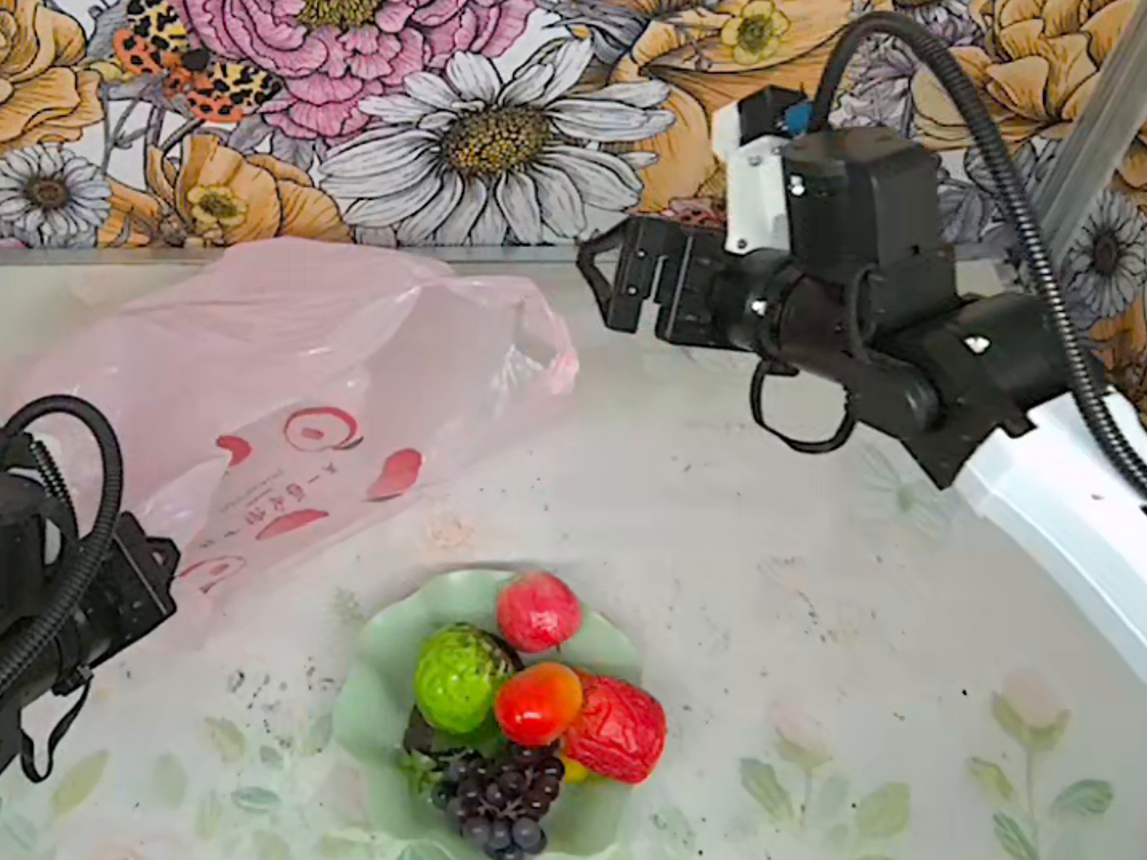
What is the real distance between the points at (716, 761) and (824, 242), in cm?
48.3
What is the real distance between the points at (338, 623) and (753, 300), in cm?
47.6
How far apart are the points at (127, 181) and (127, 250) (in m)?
0.094
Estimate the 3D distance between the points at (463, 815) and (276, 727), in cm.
19.2
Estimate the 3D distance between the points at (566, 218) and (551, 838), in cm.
65.6
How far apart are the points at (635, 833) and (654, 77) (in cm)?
66.1
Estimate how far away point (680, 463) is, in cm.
108.2
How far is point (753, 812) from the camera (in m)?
0.883
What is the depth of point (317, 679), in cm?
94.6
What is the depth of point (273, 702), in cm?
93.4
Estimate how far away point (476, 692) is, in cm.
81.6
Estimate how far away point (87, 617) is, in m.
0.666
